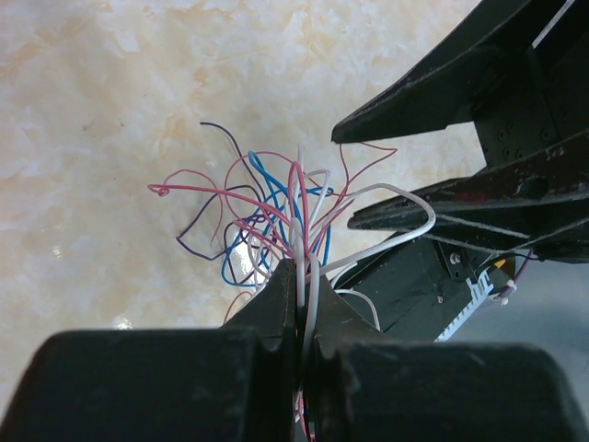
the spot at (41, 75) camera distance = 231 mm.
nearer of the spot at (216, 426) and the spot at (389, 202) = The spot at (216, 426).
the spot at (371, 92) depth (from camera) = 381 mm.
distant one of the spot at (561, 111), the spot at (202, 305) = The spot at (202, 305).
